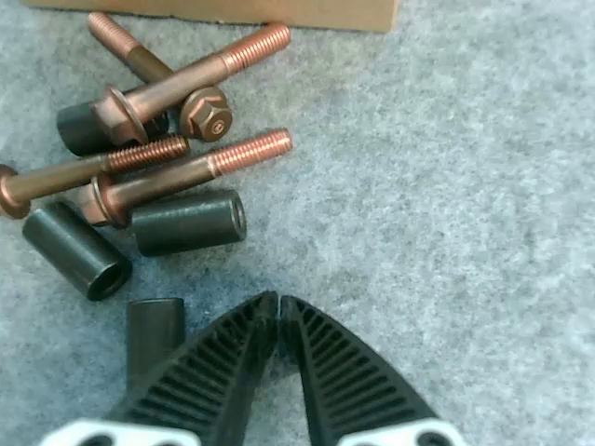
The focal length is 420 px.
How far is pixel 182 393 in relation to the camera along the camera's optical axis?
0.086m

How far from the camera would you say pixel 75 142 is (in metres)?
0.150

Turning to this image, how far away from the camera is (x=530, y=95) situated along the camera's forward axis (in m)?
0.146

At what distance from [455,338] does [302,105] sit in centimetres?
9.7

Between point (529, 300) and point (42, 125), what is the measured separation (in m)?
0.187

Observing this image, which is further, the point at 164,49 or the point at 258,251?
the point at 164,49

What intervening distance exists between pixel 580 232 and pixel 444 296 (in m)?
0.049

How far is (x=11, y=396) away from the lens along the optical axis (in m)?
0.147

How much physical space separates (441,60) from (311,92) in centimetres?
4.9

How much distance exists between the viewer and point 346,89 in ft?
0.507

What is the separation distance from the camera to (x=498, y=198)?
0.141 metres

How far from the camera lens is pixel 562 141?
5.59 inches

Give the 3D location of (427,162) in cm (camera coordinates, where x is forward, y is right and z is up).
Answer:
(14.6, 4.5, 2.1)

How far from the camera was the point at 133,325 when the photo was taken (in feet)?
0.432

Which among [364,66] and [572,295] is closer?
[572,295]

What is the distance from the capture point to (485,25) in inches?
6.04

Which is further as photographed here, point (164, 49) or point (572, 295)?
point (164, 49)

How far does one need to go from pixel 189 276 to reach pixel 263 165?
4.7cm

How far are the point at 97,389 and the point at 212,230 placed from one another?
68 mm

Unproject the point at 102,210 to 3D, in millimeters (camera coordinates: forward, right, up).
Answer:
(141, -64, 4)

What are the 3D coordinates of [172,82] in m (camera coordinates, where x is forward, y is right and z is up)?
(0.139, -0.041, 0.046)
